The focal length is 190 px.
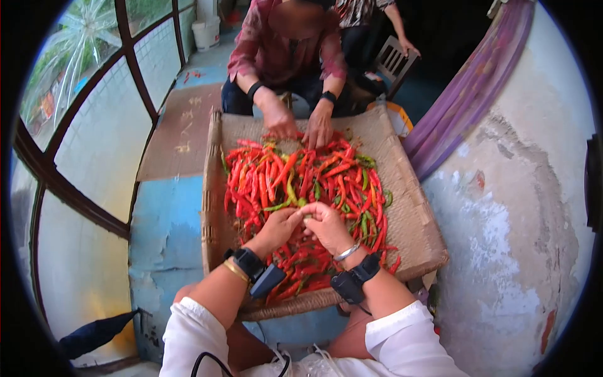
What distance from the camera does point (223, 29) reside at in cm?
148.8

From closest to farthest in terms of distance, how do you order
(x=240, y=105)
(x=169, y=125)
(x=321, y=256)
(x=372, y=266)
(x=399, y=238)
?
1. (x=372, y=266)
2. (x=321, y=256)
3. (x=399, y=238)
4. (x=240, y=105)
5. (x=169, y=125)

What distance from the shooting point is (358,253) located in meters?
0.310

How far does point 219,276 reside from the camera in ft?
0.839

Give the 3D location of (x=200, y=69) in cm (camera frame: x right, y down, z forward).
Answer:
(-94.2, -101.7, 132.2)

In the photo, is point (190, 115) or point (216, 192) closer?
point (216, 192)

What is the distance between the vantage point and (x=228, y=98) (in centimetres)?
57.5

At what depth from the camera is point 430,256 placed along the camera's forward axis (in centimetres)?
41.3

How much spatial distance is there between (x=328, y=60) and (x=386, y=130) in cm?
33.2

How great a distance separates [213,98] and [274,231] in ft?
3.973

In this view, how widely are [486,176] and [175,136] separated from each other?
1.505 meters

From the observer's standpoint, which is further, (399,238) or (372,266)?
(399,238)

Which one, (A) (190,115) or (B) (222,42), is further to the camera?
(B) (222,42)

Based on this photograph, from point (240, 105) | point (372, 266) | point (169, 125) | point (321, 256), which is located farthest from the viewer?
point (169, 125)

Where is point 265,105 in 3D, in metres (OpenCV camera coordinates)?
(-0.110, -0.210, 0.491)

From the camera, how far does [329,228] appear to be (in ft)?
1.111

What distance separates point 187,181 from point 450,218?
120.3cm

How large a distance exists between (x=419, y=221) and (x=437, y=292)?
19.93 inches

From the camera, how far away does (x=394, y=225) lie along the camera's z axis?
1.702 feet

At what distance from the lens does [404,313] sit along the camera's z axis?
9.80 inches

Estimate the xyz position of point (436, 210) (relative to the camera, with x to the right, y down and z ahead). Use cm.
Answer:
(55.6, 11.4, 68.0)

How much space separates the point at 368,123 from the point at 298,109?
57.2 centimetres

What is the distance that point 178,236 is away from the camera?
68.8 cm
